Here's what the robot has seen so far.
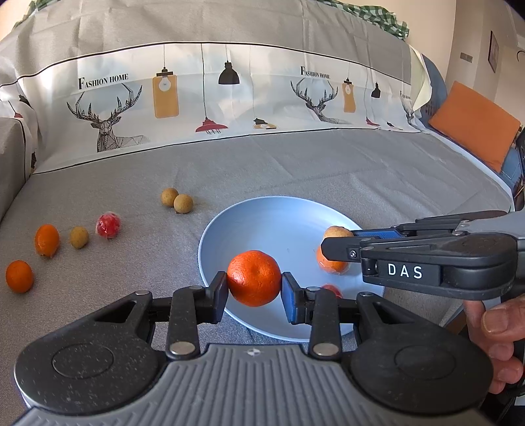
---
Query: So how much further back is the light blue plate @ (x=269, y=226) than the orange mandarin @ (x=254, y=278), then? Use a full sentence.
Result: The light blue plate @ (x=269, y=226) sits deeper in the scene than the orange mandarin @ (x=254, y=278), by 16.8 cm.
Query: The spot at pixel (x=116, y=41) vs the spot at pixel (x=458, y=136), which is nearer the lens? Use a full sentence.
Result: Comparing the spot at pixel (x=116, y=41) with the spot at pixel (x=458, y=136), the nearer to the camera is the spot at pixel (x=116, y=41).
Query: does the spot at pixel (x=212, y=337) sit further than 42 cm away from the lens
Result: no
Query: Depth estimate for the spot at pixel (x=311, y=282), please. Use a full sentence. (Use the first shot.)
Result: The distance from the camera to the spot at pixel (x=311, y=282) is 24.8 cm.
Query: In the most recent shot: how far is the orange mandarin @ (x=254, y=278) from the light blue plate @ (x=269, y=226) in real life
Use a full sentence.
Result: From the light blue plate @ (x=269, y=226) to the orange mandarin @ (x=254, y=278) it is 17.1 cm.
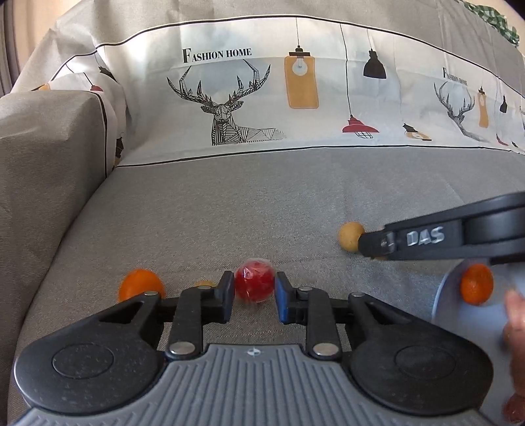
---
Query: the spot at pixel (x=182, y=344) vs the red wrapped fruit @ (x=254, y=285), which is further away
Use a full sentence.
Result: In terms of distance to the camera, between the spot at pixel (x=182, y=344) and the red wrapped fruit @ (x=254, y=285) the larger belongs to the red wrapped fruit @ (x=254, y=285).
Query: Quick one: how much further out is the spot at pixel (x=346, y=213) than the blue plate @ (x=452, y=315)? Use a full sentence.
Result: Relative to the blue plate @ (x=452, y=315), the spot at pixel (x=346, y=213) is further back by 11.3 cm.
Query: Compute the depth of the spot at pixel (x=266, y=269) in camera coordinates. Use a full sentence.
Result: The image puts the spot at pixel (x=266, y=269) at a depth of 15.0 cm.
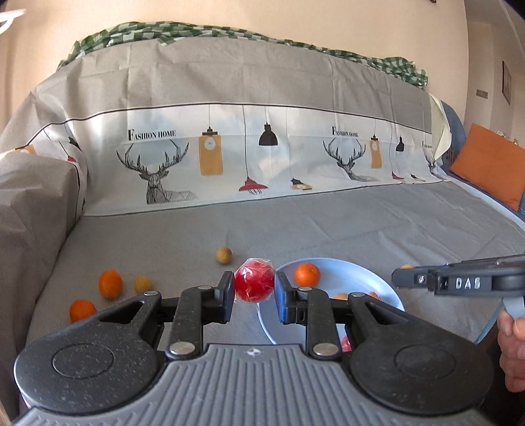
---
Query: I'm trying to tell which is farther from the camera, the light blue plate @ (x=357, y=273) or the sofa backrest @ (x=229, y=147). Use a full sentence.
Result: Depth comparison of the light blue plate @ (x=357, y=273) and the sofa backrest @ (x=229, y=147): the farther is the sofa backrest.
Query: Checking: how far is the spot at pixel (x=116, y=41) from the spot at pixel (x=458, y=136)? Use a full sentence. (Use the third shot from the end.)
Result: The vector from the spot at pixel (x=116, y=41) to the spot at pixel (x=458, y=136) has a length of 152.6 cm.
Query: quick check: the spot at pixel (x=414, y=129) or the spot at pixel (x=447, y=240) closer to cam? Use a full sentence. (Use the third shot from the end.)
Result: Depth-wise, of the spot at pixel (x=414, y=129) and the spot at pixel (x=447, y=240), the nearer is the spot at pixel (x=447, y=240).
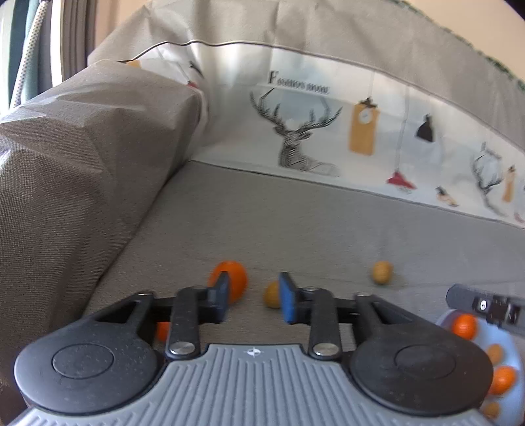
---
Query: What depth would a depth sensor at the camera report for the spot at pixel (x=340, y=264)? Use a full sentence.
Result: Judging by eye, the spot at pixel (x=340, y=264) is 28.2 cm from the camera.
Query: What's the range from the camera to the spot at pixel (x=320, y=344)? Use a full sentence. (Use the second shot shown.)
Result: The depth at the spot at pixel (x=320, y=344) is 6.3 cm.
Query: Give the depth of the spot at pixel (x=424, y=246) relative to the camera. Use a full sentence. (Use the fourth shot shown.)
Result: Measured from the camera, the spot at pixel (x=424, y=246) is 32.3 cm away.
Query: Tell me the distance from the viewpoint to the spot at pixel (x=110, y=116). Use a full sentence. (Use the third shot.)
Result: Measured from the camera, the spot at pixel (x=110, y=116) is 50.2 cm away.
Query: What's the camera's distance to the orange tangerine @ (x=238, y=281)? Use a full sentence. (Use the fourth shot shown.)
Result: Judging by eye, the orange tangerine @ (x=238, y=281) is 21.5 cm from the camera.
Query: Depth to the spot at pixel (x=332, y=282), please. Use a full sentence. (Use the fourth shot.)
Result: The spot at pixel (x=332, y=282) lies at roughly 25.9 cm from the camera.
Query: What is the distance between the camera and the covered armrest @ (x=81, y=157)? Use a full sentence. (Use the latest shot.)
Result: The camera is separated from the covered armrest @ (x=81, y=157) by 14.9 cm.
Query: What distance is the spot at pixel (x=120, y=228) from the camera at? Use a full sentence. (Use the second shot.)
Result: The z-distance from the camera to the spot at pixel (x=120, y=228) is 23.7 cm.
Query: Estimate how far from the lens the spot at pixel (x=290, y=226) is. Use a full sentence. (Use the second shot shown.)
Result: In camera coordinates, the spot at pixel (x=290, y=226) has a depth of 24.1 cm.
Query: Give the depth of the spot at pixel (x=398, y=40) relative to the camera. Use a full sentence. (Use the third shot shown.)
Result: The camera sees the spot at pixel (x=398, y=40) at a depth of 86.7 cm.
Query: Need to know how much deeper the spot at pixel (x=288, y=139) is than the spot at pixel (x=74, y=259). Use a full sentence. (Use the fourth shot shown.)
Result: Along the optical axis, the spot at pixel (x=288, y=139) is offset behind the spot at pixel (x=74, y=259) by 33.2 cm.
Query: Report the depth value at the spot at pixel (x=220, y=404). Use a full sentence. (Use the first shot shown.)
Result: The spot at pixel (x=220, y=404) appears at a camera distance of 4.1 cm.
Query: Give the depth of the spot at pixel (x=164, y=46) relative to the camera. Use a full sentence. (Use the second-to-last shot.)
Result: The spot at pixel (x=164, y=46) sits 51.5 cm from the camera.
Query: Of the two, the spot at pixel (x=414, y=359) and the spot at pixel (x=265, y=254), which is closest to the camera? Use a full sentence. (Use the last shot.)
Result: Between the spot at pixel (x=414, y=359) and the spot at pixel (x=265, y=254), the one more in the foreground is the spot at pixel (x=414, y=359).
